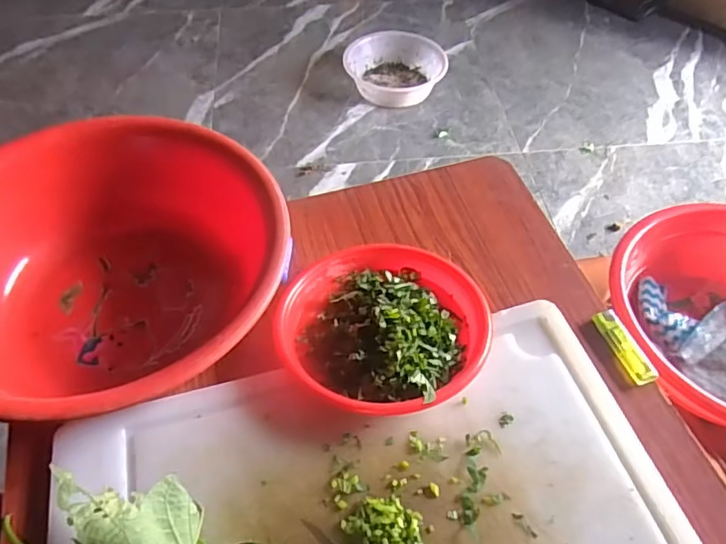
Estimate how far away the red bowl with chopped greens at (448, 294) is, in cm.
52.6
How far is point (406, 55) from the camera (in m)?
1.496
